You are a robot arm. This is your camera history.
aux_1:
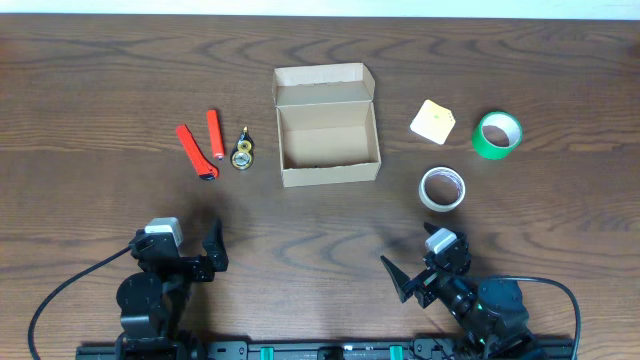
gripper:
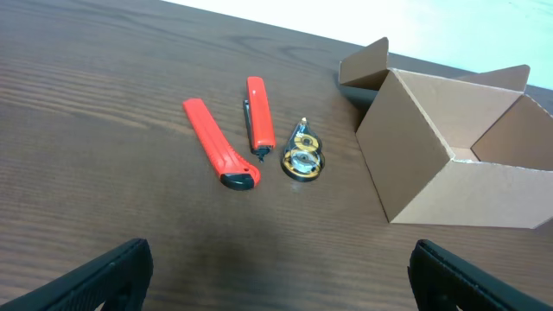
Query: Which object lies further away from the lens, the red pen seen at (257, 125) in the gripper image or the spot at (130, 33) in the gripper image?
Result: The spot at (130, 33) in the gripper image
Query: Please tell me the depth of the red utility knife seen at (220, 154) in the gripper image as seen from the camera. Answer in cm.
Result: 27.8 centimeters
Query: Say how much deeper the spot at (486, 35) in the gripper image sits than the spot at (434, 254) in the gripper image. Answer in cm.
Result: 50.0 centimeters
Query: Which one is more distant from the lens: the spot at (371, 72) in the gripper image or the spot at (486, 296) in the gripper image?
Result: The spot at (371, 72) in the gripper image
